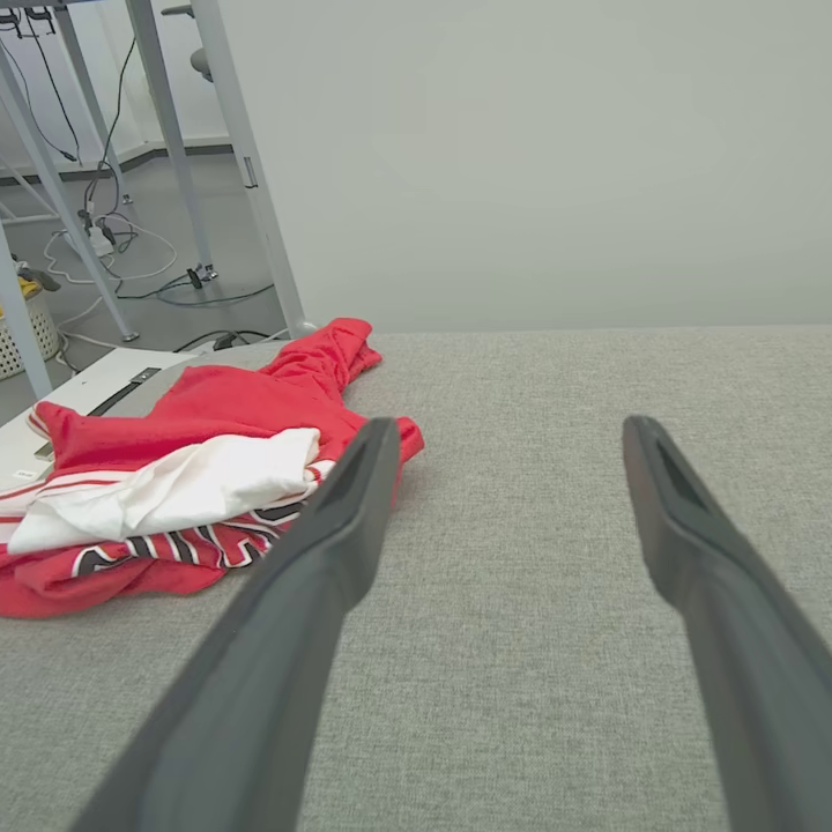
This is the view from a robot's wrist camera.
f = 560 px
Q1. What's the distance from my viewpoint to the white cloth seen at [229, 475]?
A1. 257 mm

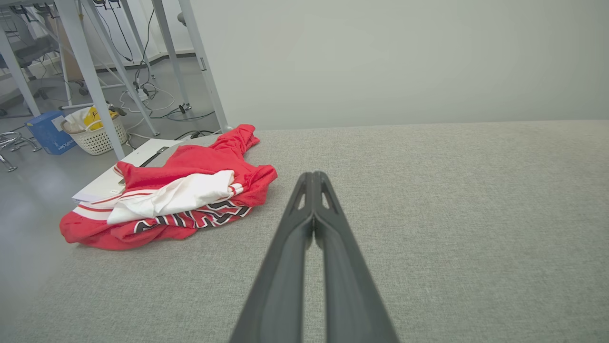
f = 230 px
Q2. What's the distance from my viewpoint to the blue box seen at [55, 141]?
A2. 1175 mm

